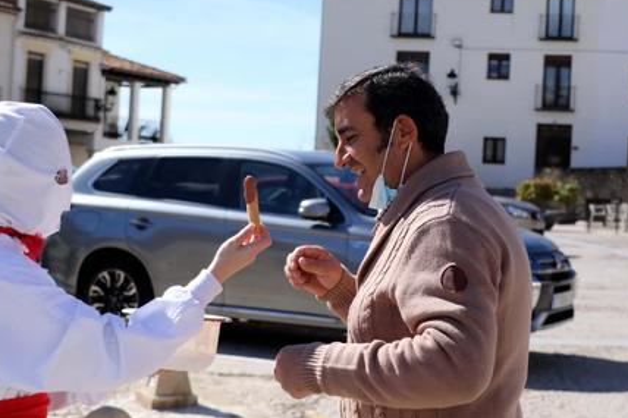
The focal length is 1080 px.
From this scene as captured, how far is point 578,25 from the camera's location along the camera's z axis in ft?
153

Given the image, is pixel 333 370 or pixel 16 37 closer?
pixel 333 370

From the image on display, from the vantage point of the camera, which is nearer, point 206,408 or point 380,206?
point 380,206

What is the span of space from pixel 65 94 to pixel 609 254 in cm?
3554

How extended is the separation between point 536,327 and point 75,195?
4.18 m

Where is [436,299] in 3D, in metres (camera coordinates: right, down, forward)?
(0.24, 0.18, 2.11)

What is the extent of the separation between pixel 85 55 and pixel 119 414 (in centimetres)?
5160

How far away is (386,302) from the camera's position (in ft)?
7.50

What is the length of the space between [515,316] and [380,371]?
0.35m

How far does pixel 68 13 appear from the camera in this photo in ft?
173

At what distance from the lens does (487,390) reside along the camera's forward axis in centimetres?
227

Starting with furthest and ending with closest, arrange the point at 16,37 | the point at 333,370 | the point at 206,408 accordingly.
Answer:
the point at 16,37 > the point at 206,408 > the point at 333,370

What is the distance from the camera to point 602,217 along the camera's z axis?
3480 centimetres

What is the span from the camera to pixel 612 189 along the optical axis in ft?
140

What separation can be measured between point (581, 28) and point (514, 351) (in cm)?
4652

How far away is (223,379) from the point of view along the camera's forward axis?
7991 mm

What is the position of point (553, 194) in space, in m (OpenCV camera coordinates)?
(7.61, -0.46, 34.09)

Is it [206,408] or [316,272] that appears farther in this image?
[206,408]

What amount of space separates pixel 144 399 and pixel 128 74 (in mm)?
51872

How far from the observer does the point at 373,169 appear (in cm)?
249

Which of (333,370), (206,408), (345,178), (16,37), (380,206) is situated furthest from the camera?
(16,37)

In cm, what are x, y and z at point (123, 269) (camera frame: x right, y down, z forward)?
(-167, 53, 954)

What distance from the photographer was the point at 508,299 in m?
2.25
